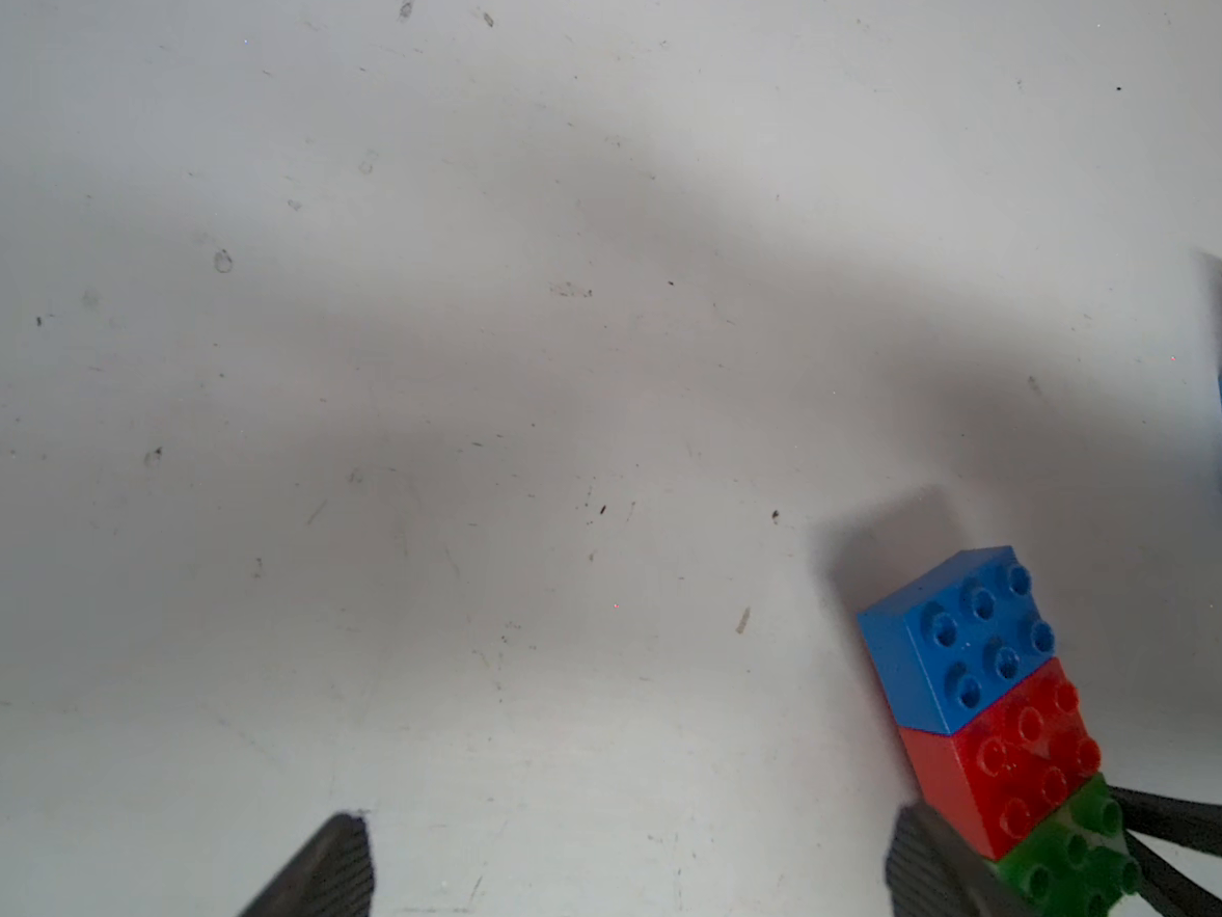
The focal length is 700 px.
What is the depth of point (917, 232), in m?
0.28
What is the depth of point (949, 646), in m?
0.20
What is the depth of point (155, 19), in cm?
18.4
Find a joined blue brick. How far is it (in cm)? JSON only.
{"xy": [955, 635], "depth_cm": 20.1}
